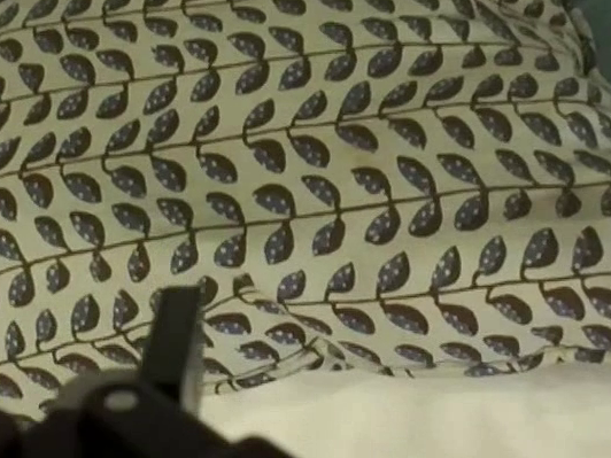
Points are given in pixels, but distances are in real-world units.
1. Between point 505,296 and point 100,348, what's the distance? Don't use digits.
Seven inches
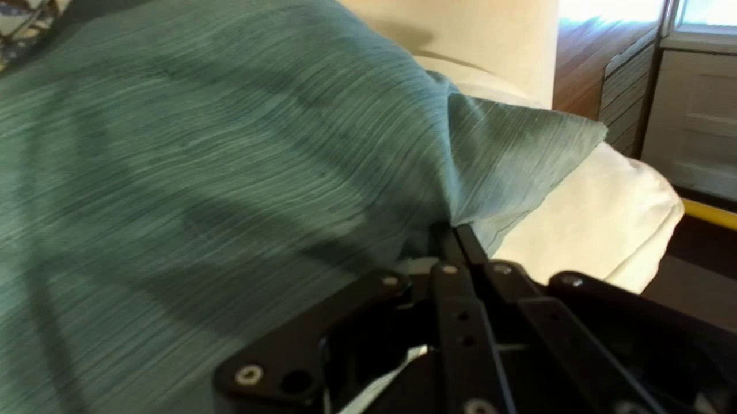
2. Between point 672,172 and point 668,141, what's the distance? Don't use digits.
Ten inches
